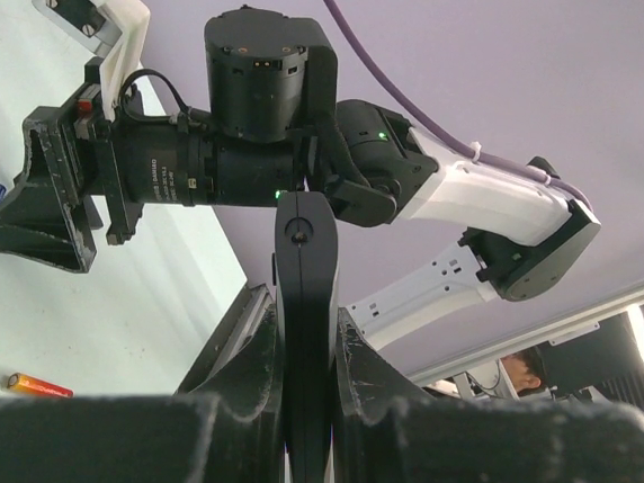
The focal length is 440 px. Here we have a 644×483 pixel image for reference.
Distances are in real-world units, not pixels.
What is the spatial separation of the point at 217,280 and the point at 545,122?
638 millimetres

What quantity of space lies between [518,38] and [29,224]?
31.23 inches

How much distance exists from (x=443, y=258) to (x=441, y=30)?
18.65 inches

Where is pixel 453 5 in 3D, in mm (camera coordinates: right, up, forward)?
(223, 403, 749)

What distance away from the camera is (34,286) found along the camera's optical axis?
0.312 meters

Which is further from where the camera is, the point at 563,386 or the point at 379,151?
the point at 563,386

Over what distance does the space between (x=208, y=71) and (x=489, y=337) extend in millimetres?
837

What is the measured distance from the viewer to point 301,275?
88 mm

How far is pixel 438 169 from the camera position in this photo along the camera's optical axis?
0.310 meters

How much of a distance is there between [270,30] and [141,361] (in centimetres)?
31.2

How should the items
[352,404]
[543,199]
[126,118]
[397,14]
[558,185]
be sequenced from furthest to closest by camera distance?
[397,14] > [558,185] > [543,199] > [126,118] > [352,404]

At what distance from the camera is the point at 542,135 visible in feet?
2.623

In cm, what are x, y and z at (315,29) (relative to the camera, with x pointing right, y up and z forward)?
(-0.3, 11.3, 23.5)

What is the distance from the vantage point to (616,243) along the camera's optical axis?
848 millimetres

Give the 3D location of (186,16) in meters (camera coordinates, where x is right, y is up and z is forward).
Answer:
(-0.237, 0.393, 0.762)

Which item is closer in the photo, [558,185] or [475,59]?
[558,185]

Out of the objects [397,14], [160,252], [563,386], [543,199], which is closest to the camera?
[543,199]

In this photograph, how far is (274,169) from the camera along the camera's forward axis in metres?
0.275

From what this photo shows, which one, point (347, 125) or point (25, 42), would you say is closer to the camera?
point (347, 125)

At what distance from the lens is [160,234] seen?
539 mm

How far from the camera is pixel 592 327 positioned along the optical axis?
3.176 feet

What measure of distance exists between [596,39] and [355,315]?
2.169 ft

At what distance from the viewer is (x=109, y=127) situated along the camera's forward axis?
24.4 centimetres
